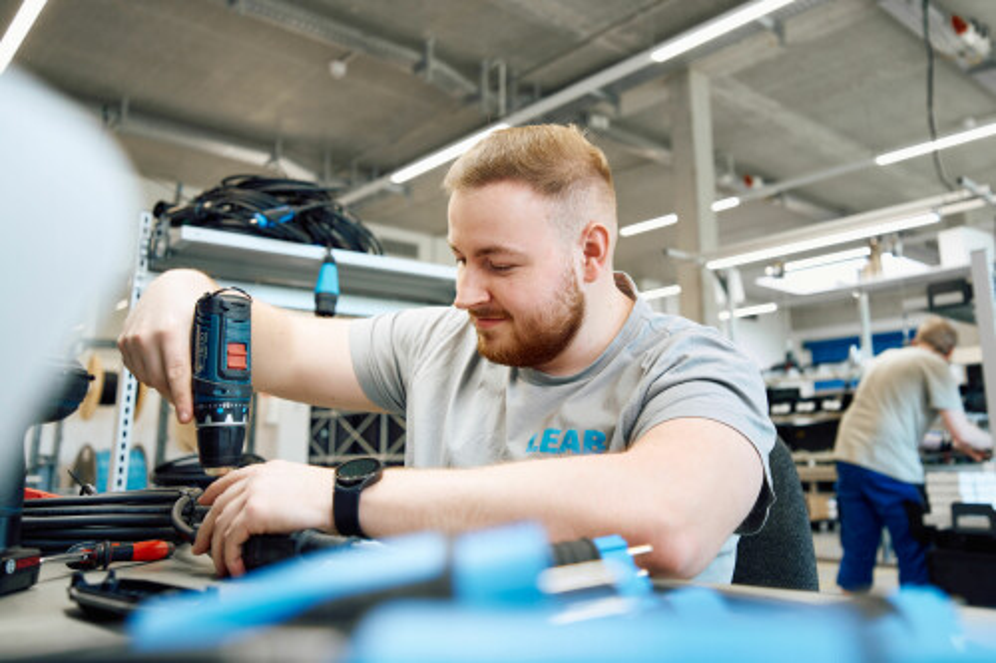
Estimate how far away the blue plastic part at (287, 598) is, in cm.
22.9
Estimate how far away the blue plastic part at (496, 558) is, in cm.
22.5
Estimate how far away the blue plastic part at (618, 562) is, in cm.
39.3
